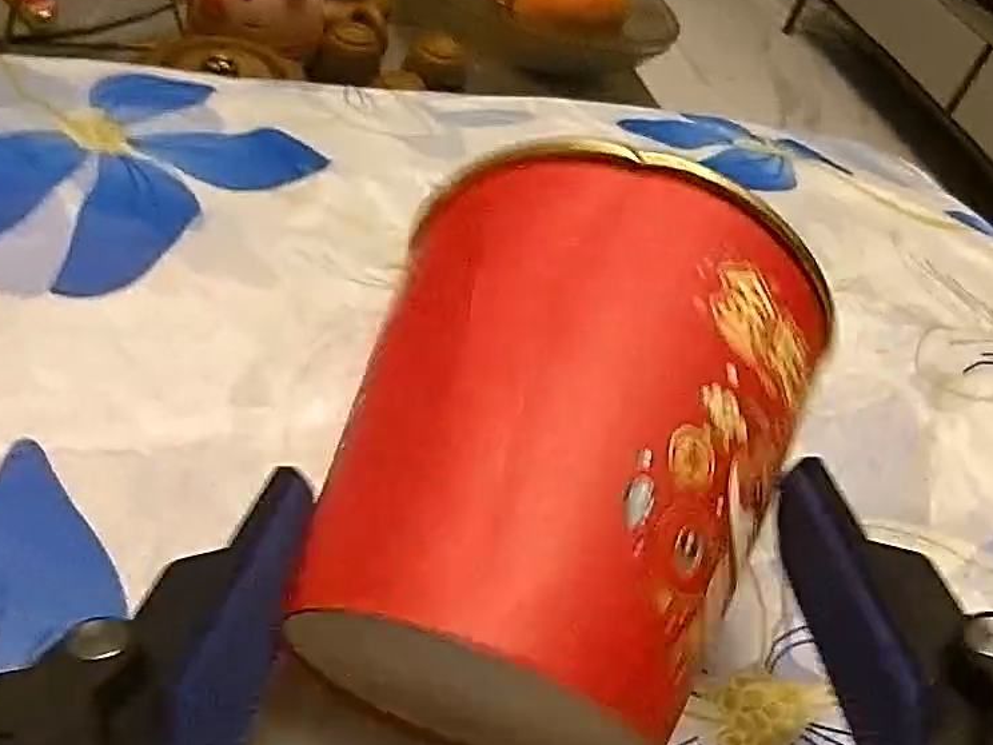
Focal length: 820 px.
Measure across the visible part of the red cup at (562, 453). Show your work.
Actual span ≈ 5.8 cm
Opposite edges: (363, 379), (757, 526)
Apparent span = √((757 − 363)² + (526 − 379)²) = 421 px
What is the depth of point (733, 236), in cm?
11.9
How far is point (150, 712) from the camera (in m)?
0.063
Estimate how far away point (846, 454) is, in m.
0.164
